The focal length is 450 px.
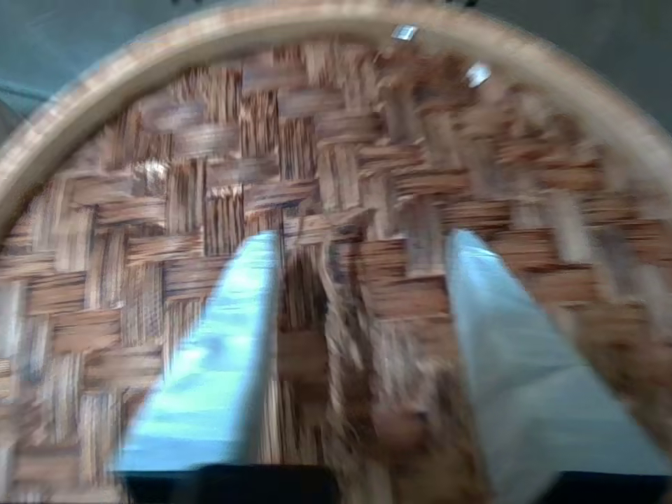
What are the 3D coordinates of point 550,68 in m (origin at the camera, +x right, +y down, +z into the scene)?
(0.088, -0.075, 0.185)

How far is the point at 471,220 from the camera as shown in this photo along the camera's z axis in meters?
0.169

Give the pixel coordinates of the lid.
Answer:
(211, 176)

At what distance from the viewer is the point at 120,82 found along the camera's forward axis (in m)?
0.169

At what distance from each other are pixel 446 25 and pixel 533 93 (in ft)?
0.149

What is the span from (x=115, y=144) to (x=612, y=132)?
0.197 meters

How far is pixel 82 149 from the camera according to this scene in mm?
173

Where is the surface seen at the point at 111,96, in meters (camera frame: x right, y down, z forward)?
(-0.086, -0.060, 0.171)

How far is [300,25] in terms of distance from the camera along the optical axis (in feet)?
0.599

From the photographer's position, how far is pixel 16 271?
0.524 feet

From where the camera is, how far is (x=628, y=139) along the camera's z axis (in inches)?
7.08

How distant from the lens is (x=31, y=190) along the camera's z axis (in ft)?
0.546

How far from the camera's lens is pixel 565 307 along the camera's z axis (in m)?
0.163

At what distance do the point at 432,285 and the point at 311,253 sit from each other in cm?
4.5

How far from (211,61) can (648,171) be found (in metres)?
0.179
